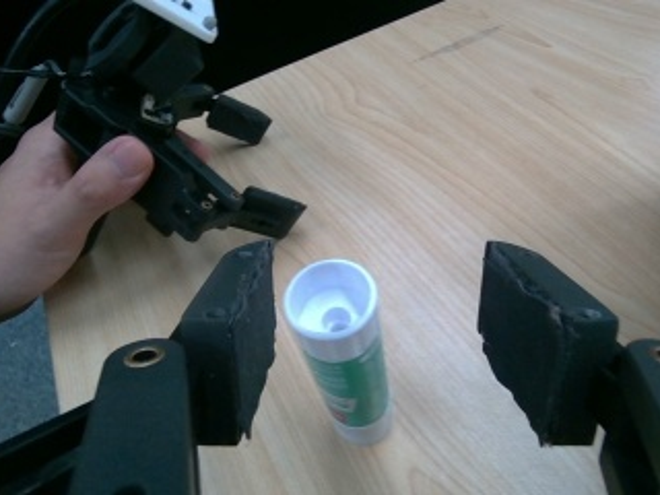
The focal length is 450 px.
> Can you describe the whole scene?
A green and white tube stands upright on a light wood-grain table, between the two dark jaws of a gripper. At the upper left, a hand holds another black gripper-like device with two fingers. A dark area lies beyond the table's far edge, and a patch of grey surface shows at the lower left.
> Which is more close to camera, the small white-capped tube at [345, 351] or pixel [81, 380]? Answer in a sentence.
Weighing the small white-capped tube at [345, 351] against pixel [81, 380] for camera distance, the nearer is the small white-capped tube at [345, 351].
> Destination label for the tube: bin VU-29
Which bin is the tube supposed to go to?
The tube should go to bin VU-29.
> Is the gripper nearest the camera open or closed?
It is open.
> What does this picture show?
It shows black gripper jaws on either side of a green and white tube on a wooden table, with a hand holding another black gripper device nearby.
